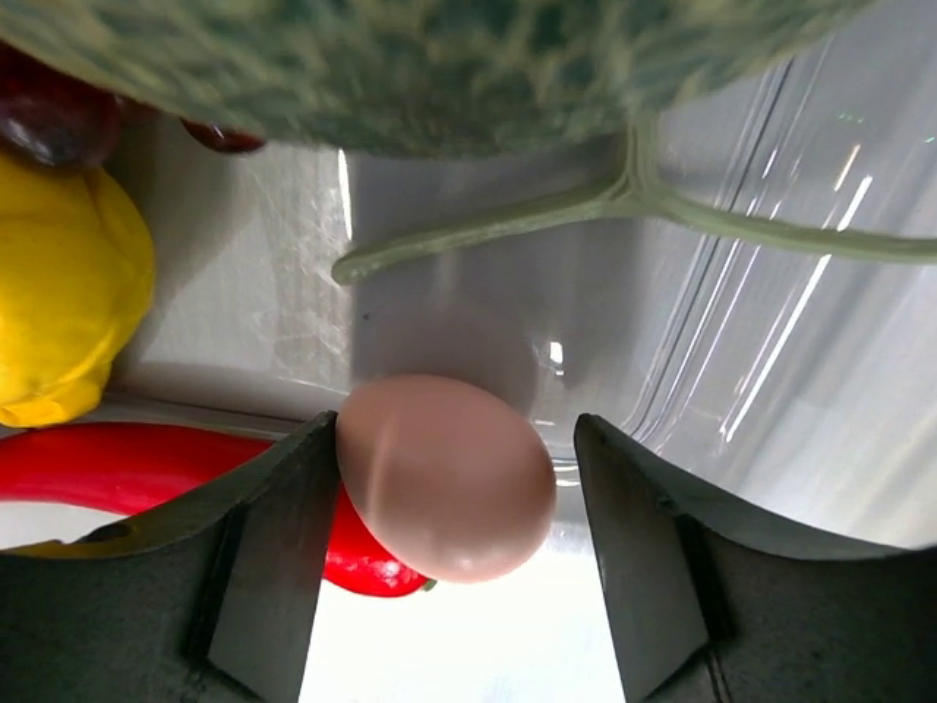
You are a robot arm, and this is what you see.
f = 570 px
If the yellow fruit seen at (x=76, y=245) gets picked up only if it is not closer to the camera than the red pepper seen at (x=114, y=467), does the yellow fruit seen at (x=76, y=245) get picked up?
Answer:
No
Would it be accurate to say the red pepper seen at (x=114, y=467) is farther from the camera than the yellow fruit seen at (x=76, y=245)?
Answer:
Yes
In an upside-down mirrored copy of this picture, flipped only top to bottom, which half holds the red pepper seen at (x=114, y=467): right or left?
Answer:
Left
